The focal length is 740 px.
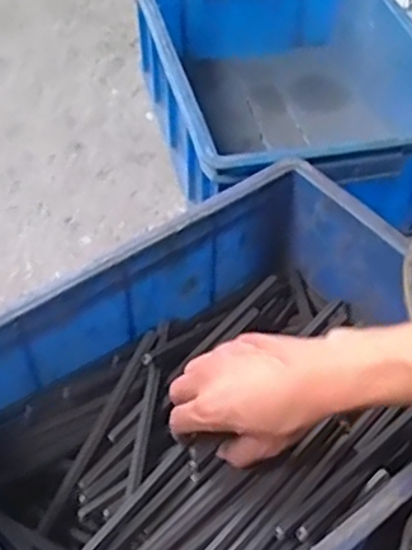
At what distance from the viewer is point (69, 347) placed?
1.999 ft

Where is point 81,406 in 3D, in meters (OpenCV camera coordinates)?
(-0.101, 0.108, 0.615)

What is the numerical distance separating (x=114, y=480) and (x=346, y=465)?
7.17 inches

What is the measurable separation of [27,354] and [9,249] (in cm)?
24.3

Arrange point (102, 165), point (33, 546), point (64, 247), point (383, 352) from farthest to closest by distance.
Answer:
point (102, 165)
point (64, 247)
point (33, 546)
point (383, 352)

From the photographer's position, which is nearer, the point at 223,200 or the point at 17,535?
the point at 17,535

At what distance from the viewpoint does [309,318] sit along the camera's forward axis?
70.6cm

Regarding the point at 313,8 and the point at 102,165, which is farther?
the point at 313,8

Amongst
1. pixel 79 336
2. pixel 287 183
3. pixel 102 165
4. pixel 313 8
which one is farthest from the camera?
pixel 313 8

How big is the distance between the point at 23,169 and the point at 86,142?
0.279 ft

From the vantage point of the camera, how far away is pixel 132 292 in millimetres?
627

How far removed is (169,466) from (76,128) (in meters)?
0.517

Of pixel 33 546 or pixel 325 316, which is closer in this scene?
pixel 33 546

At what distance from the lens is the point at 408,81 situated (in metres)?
0.845

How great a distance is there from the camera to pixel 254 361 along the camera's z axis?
0.512 m

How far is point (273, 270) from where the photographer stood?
0.758m

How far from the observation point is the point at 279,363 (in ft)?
1.649

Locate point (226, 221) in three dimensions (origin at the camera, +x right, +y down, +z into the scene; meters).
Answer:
(0.019, -0.047, 0.656)

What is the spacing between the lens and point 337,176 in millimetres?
705

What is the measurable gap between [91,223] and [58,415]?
27.5 cm

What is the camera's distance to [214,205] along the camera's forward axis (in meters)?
0.645

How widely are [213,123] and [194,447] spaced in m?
0.499

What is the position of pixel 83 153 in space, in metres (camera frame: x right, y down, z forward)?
(-0.147, -0.146, 0.918)
